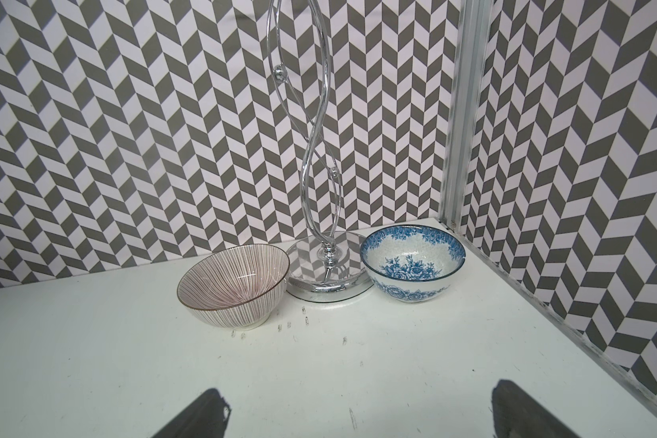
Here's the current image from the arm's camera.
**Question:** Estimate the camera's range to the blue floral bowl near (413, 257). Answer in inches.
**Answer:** 15.5

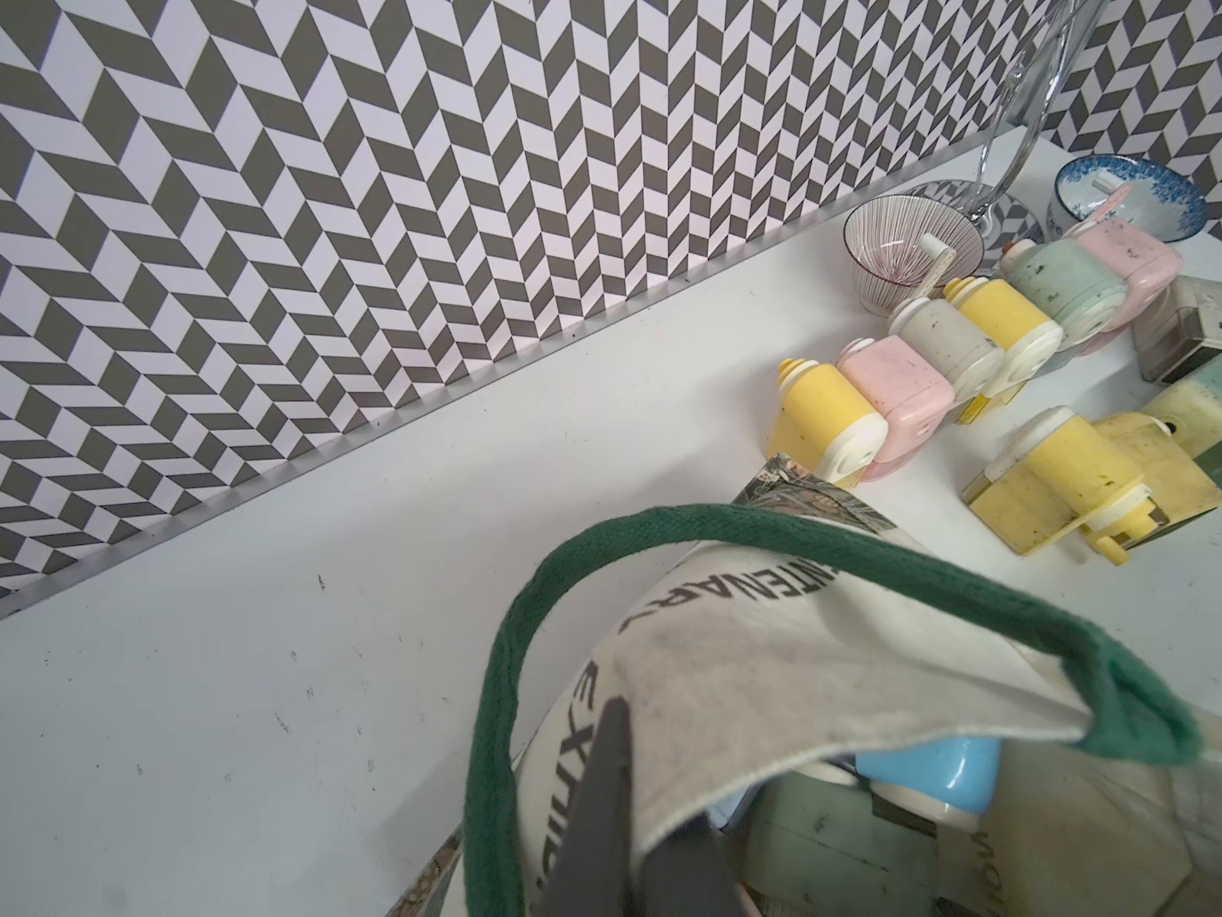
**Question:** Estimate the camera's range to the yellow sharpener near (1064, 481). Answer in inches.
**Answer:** 13.0

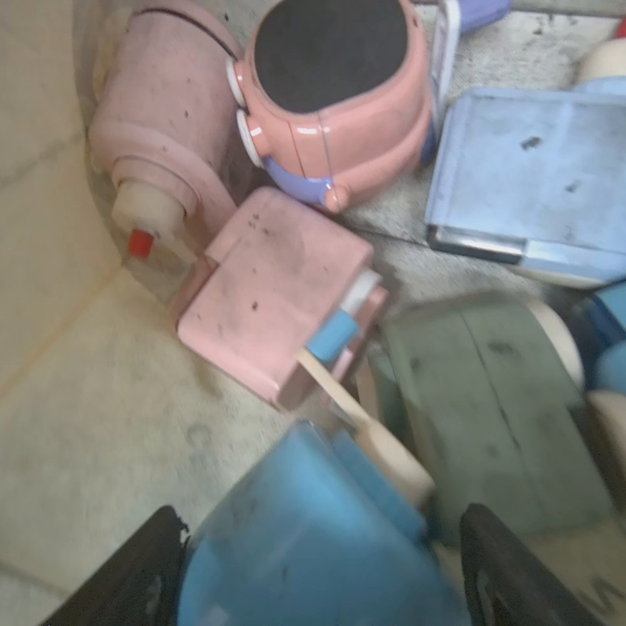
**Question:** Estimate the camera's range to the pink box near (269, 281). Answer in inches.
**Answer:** 5.9

